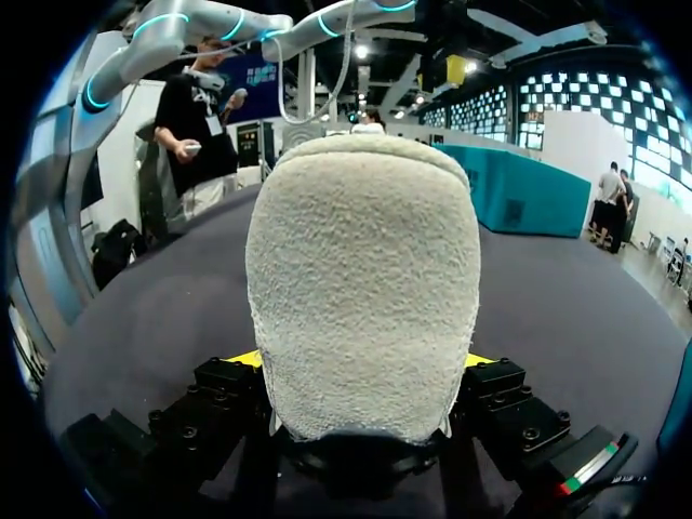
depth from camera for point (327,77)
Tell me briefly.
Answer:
Measured from the camera, point (327,77) is 4.74 m away.
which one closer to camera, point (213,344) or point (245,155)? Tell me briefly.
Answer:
Of point (213,344) and point (245,155), the one in front from the camera's view is point (213,344).
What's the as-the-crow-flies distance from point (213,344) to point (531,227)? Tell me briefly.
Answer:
As the crow flies, point (213,344) to point (531,227) is 0.49 m.
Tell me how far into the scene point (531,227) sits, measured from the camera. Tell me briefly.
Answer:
Point (531,227) has a depth from the camera of 0.33 m.
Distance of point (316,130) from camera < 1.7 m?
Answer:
No.
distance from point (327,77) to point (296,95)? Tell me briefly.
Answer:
Measured in 3D, the distance from point (327,77) to point (296,95) is 1.24 m.
